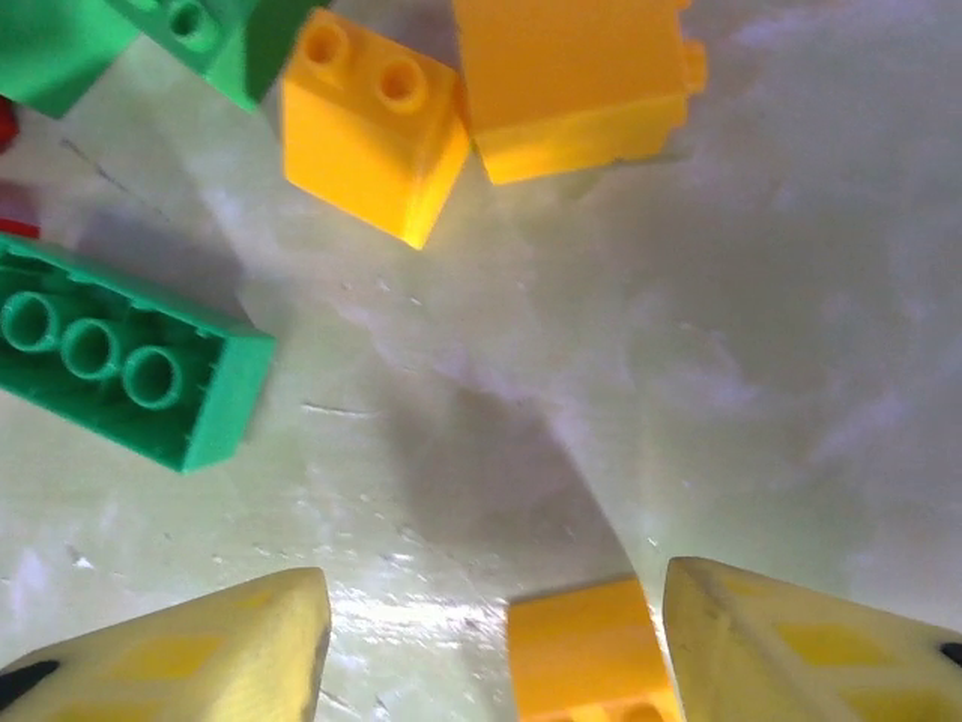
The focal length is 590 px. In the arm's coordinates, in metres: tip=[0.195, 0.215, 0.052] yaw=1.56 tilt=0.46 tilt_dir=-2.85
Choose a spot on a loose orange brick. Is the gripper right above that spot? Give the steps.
Loose orange brick: at (588, 655)
Spot straight below the gripper: (522, 519)
Gap right in the image ≈ 0.014 m
Gap up in the image ≈ -0.025 m
Image right, in the arm's axes = (cos(yaw), sin(yaw)) = (cos(1.56), sin(1.56)) = (0.011, 1.000)
Image up, in the arm's axes = (-sin(yaw), cos(yaw)) = (-1.000, 0.011)
Move = gap right · image right + gap up · image up = 0.014 · (0.011, 1.000) + (-0.025) · (-1.000, 0.011) = (0.025, 0.014) m
Target = tip + move = (0.195, 0.215) + (0.025, 0.014) = (0.220, 0.229) m
Length of the move = √(0.025² + 0.014²) = 0.029 m
Lined up (within 0.02 m)? 0.029 ≥ 0.02, so no
